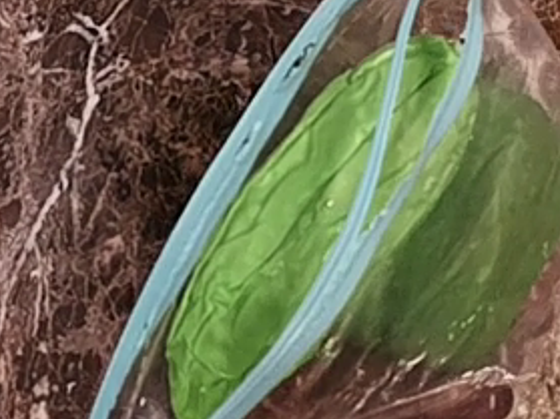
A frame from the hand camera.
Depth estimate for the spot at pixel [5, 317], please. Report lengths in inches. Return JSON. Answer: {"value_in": 13.0}
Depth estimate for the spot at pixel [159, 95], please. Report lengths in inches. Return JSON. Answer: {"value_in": 13.9}
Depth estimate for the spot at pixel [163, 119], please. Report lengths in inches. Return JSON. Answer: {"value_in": 13.7}
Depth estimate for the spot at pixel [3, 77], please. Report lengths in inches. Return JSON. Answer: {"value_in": 15.1}
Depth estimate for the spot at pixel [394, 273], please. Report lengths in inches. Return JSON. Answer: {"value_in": 6.9}
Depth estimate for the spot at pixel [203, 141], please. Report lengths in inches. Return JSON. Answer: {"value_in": 13.3}
